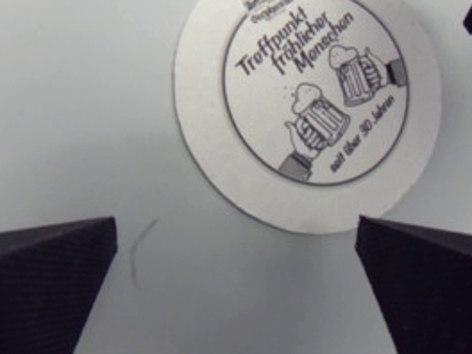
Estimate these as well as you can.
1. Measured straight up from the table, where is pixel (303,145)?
It's 0.0 cm up.
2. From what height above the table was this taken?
The camera is at 12.7 cm.
